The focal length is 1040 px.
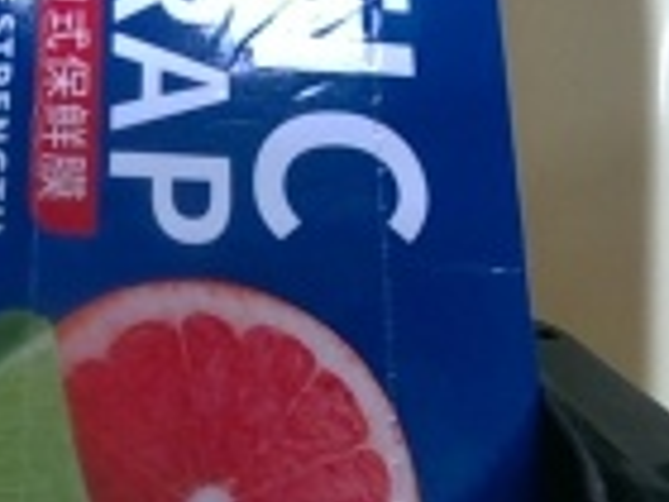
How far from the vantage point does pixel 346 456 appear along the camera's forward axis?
8.5 centimetres

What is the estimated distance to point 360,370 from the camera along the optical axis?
0.087 meters

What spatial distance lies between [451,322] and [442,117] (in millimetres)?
19

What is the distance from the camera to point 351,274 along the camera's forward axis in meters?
0.090

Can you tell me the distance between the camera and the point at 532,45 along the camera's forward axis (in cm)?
15.5

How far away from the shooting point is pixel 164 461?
0.265 feet

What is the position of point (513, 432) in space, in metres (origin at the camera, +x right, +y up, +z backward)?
(0.014, -0.015, -0.090)

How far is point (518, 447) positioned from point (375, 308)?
0.052ft

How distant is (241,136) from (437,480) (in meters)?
0.033

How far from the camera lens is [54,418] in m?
0.080

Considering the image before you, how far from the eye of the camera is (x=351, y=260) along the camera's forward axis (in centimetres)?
9.1

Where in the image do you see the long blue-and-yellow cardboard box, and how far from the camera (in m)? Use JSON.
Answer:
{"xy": [212, 337], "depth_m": 0.085}

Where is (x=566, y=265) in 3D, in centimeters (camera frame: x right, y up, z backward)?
(2.9, -0.2, -14.9)

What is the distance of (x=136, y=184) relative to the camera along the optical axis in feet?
0.289
